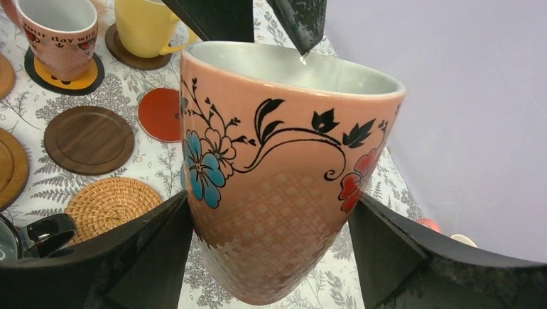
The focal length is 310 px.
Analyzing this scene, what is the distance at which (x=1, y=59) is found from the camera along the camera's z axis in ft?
1.12

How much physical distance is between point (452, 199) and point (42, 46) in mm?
631

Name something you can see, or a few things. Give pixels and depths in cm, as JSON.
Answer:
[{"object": "yellow cup", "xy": [145, 21], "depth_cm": 37.1}]

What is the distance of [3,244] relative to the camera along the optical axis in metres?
0.24

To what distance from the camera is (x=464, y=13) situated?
1.601 feet

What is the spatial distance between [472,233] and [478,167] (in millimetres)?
117

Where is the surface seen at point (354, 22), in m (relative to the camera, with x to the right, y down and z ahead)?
(0.173, -0.282, 0.657)

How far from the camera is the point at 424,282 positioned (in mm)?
72

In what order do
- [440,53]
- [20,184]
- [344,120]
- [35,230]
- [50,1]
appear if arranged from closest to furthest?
[344,120] → [35,230] → [20,184] → [50,1] → [440,53]

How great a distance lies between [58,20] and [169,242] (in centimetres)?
36.2

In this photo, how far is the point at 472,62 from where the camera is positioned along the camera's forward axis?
0.49 metres

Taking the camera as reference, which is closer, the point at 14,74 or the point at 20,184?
the point at 20,184

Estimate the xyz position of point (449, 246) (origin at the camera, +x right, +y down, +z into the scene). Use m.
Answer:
(0.045, 0.023, 0.078)

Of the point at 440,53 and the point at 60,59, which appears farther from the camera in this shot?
the point at 440,53

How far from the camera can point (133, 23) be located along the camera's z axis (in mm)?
376

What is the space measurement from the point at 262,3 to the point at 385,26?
257 millimetres

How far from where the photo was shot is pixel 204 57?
0.383 ft

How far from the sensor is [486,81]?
0.48 metres
